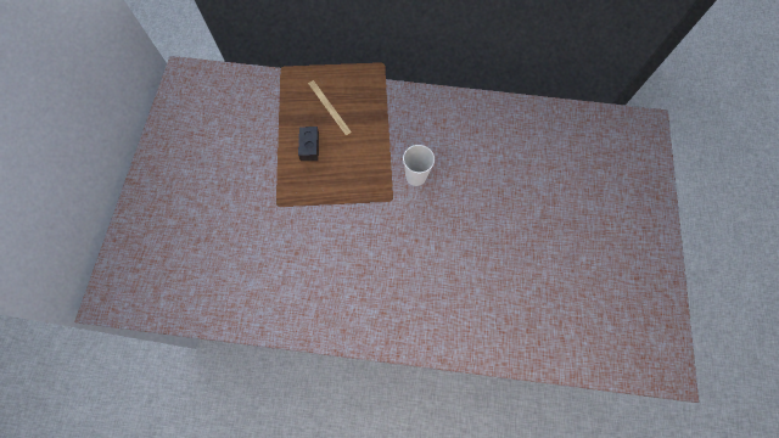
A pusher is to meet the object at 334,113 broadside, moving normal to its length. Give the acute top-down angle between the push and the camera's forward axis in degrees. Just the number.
56
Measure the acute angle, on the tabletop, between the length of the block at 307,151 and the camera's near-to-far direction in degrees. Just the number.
3
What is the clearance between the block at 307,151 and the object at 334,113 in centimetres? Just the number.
5.9
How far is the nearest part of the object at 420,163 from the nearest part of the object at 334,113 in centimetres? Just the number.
19.4
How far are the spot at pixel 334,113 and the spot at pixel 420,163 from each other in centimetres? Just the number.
29.4
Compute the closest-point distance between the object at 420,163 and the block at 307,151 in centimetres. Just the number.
23.7
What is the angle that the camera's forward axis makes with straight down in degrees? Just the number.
20
